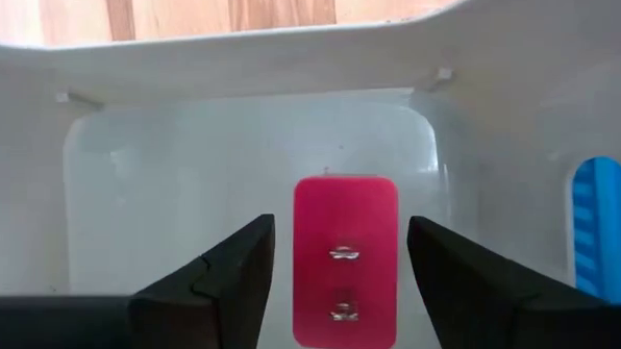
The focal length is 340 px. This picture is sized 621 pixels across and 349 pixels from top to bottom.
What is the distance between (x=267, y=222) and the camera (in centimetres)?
9.9

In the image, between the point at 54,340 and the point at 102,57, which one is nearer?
the point at 54,340

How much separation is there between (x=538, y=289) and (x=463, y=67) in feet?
0.290

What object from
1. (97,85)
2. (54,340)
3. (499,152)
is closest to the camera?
(54,340)

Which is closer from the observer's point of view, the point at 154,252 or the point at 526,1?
the point at 526,1

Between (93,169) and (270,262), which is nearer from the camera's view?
(270,262)

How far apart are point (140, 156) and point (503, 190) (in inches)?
5.76

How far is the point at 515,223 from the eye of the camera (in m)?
0.115

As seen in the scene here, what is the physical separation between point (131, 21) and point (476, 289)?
167mm

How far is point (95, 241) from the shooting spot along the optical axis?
0.148 meters

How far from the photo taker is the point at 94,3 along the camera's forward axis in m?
0.151

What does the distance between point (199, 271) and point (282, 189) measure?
0.251ft

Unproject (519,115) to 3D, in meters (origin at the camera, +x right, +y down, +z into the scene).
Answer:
(0.067, -0.019, 0.106)

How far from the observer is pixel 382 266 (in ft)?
0.300

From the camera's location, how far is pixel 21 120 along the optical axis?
5.05 inches

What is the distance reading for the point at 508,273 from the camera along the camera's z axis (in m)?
0.067

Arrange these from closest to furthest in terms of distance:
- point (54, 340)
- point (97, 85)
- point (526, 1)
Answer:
point (54, 340) → point (526, 1) → point (97, 85)

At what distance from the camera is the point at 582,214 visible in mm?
87

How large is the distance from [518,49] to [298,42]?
0.068m

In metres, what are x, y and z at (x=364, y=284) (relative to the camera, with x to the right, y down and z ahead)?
(0.015, 0.030, 0.092)

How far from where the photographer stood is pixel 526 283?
0.207 feet

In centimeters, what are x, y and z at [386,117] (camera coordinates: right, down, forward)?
(3.1, -2.3, 13.8)

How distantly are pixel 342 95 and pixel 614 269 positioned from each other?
0.101 metres
